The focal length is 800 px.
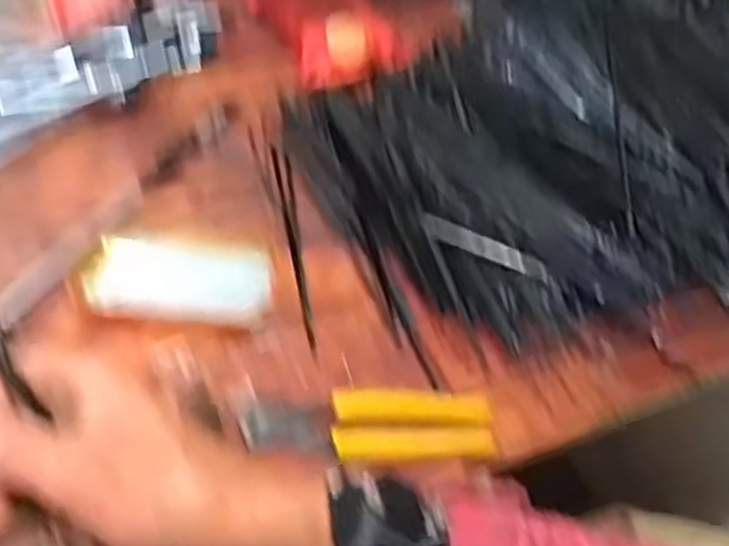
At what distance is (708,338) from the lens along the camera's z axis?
620 millimetres

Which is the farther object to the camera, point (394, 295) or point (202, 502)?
point (394, 295)

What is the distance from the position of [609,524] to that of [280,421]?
503mm

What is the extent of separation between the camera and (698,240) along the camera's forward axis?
63.6cm

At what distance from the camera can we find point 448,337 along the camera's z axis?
60.3cm

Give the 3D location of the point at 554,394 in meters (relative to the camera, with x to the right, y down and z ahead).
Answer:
(0.140, 0.088, 0.585)

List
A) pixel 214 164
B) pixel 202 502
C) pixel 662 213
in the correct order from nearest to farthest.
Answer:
pixel 202 502 < pixel 662 213 < pixel 214 164

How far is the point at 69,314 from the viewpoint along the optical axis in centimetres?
57.9

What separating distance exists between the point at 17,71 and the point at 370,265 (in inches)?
14.73

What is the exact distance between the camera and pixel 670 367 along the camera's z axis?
23.41 inches

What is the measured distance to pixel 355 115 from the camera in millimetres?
717

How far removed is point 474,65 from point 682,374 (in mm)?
320

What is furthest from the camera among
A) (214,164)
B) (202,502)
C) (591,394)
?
(214,164)

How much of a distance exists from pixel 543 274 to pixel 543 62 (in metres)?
0.202

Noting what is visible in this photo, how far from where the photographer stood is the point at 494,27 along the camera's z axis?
0.713 metres

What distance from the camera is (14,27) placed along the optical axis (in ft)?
2.462

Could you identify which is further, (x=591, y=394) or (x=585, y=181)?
(x=585, y=181)

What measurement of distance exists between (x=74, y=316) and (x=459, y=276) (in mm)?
286

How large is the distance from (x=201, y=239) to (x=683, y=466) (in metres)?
0.803

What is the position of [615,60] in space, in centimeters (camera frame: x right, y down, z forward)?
(22.6, -19.0, 70.6)

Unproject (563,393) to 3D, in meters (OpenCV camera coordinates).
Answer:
(0.146, 0.088, 0.586)

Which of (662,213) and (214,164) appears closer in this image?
(662,213)

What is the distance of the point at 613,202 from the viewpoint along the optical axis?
2.122 ft
